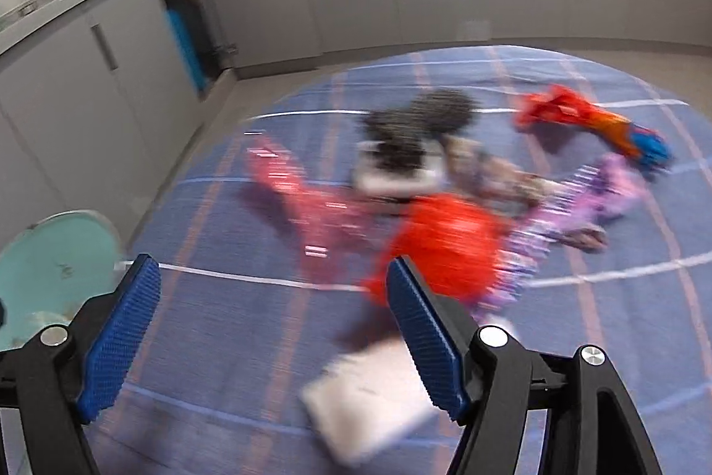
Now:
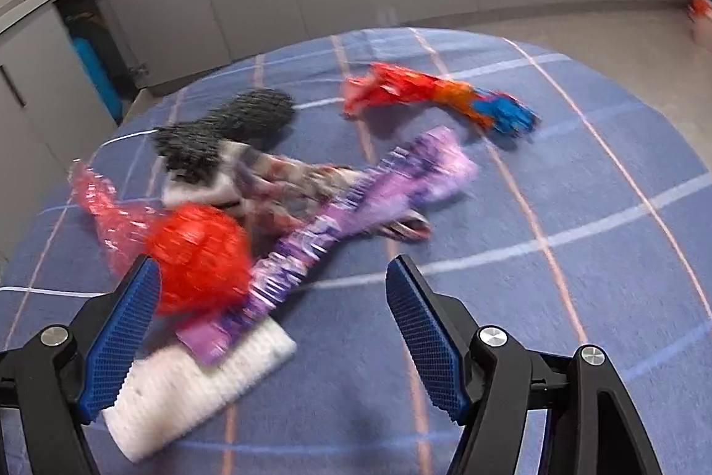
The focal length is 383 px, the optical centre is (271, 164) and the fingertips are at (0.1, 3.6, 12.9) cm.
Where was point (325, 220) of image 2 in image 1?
[544, 224]
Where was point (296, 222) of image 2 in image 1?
[510, 223]
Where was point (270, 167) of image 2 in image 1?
[491, 168]
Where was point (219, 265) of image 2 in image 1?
[486, 258]
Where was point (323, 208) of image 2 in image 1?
[534, 213]
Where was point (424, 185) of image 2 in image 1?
[602, 202]
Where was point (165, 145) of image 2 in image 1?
[376, 131]
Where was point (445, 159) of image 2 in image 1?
[618, 181]
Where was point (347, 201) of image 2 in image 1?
[560, 209]
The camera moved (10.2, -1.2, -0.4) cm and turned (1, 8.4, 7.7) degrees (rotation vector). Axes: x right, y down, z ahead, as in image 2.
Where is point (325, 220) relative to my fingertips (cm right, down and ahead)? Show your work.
In image 1: (544, 224)
Lens distortion: too large to triangulate
Depth ≈ 20.1 cm
Right of the camera = (x - centre x) * depth / focal length = (325 - 271) * 20.1 / 383 = 2.8 cm
Down from the camera = (y - centre y) * depth / focal length = (220 - 164) * 20.1 / 383 = 2.9 cm
From the fingertips = (right, down, depth) - fingertips = (2.8, 2.9, 20.1) - (0.1, 3.6, 12.9) = (2.7, -0.7, 7.2) cm
Between the fingers? no
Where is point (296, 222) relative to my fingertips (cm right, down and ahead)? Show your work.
In image 1: (510, 223)
Lens distortion: too large to triangulate
Depth ≈ 21.7 cm
Right of the camera = (x - centre x) * depth / focal length = (296 - 271) * 21.7 / 383 = 1.4 cm
Down from the camera = (y - centre y) * depth / focal length = (222 - 164) * 21.7 / 383 = 3.3 cm
From the fingertips = (right, down, depth) - fingertips = (1.4, 3.3, 21.7) - (0.1, 3.6, 12.9) = (1.3, -0.3, 8.8) cm
Between the fingers? no
